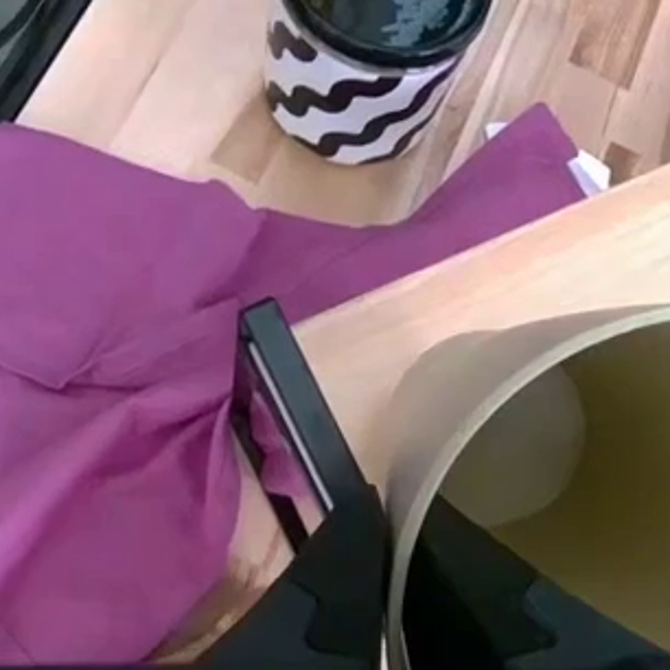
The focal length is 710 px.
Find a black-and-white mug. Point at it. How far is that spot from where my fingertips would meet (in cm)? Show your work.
Where the fingertips would meet: pixel (396, 516), depth ≈ 10.9 cm
Black-and-white mug: pixel (362, 53), depth ≈ 31.9 cm
Forward = object depth - fingertip depth = 31.9 - 10.9 = 21.0 cm
Right of the fingertips ≈ 0.5 cm
Down from the fingertips ≈ -17.2 cm
Straight-line distance = √(forward² + right² + down²) = √(21.0² + 0.5² + (-17.2)²) = 27.1 cm
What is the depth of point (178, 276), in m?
0.376
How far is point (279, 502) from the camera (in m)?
0.360
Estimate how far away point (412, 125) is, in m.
0.382
